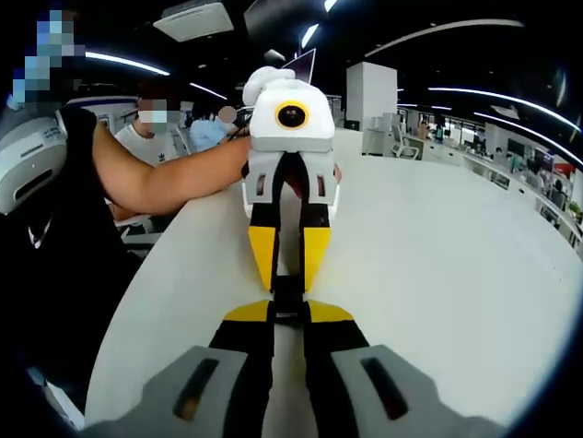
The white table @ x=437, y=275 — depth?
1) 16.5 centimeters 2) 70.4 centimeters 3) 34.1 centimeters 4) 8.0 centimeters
1

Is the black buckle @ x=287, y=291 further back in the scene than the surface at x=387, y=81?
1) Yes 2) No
2

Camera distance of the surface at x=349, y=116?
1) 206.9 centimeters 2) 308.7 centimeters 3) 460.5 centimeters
3

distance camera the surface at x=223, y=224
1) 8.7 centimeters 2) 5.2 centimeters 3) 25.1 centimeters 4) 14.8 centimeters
3

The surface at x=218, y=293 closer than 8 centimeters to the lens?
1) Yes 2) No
2

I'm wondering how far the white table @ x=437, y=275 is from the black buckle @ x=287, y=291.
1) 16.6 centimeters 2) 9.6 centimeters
1

